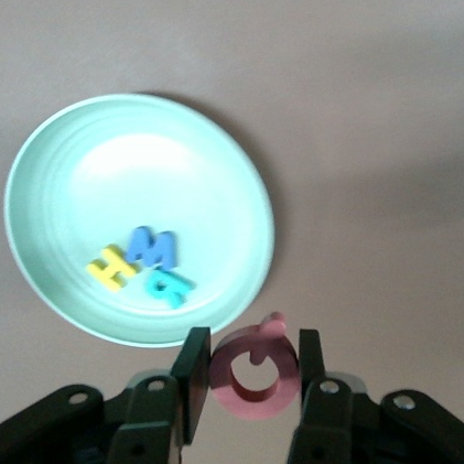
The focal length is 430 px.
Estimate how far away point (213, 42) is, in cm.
30.0
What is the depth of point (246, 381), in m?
0.382
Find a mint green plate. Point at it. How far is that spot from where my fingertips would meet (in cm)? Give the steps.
Where the fingertips would meet: pixel (253, 365), depth ≈ 16.4 cm
Mint green plate: pixel (118, 163), depth ≈ 32.4 cm
Forward = object depth − fingertip depth = 32.4 − 16.4 = 16.0 cm
Right of the fingertips ≈ -11.3 cm
Down from the fingertips ≈ -9.3 cm
Straight-line distance = √(forward² + right² + down²) = √(16.0² + (-11.3)² + (-9.3)²) = 21.7 cm
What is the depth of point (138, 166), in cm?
32.4
